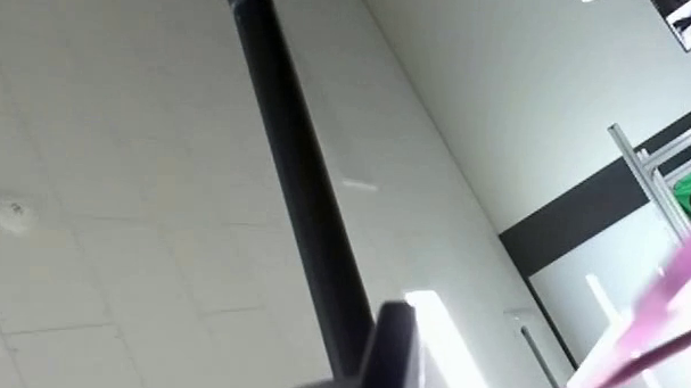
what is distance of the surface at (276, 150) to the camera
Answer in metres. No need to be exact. 0.4 meters
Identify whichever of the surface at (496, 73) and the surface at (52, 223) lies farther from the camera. the surface at (496, 73)
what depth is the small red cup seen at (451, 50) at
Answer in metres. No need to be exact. not in frame
